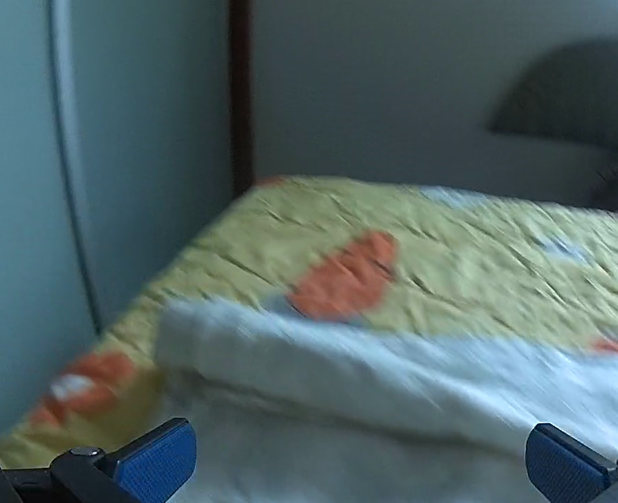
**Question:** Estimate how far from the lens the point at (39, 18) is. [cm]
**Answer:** Roughly 68.2 cm.

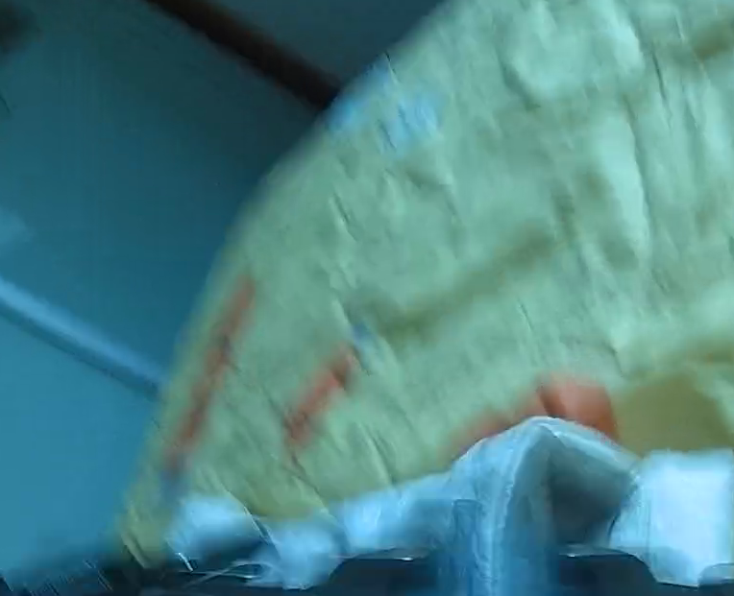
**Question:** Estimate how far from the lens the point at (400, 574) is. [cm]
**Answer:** Roughly 9.4 cm.

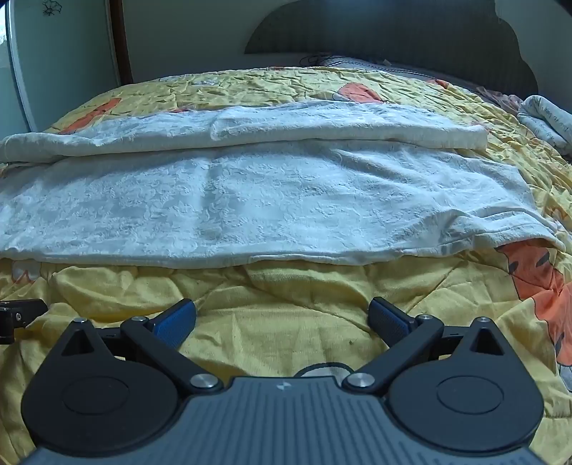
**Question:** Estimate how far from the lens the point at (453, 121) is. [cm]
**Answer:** Roughly 38.5 cm.

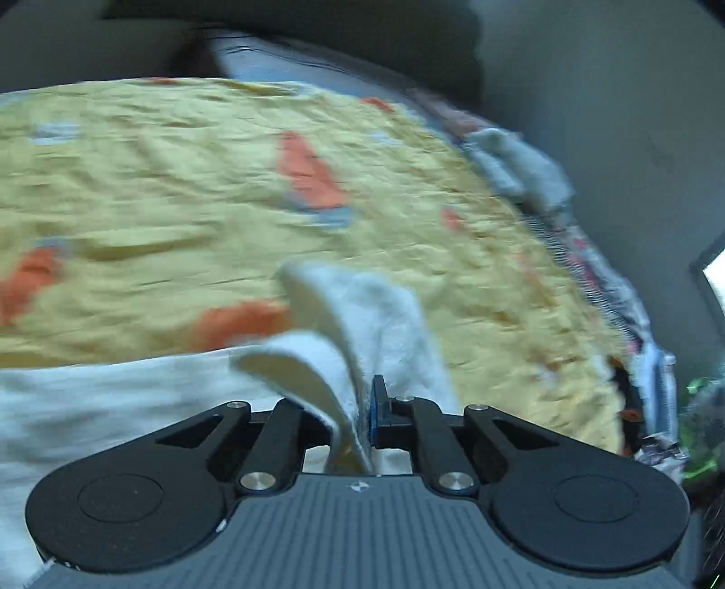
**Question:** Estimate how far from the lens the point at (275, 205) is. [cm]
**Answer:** Roughly 34.3 cm.

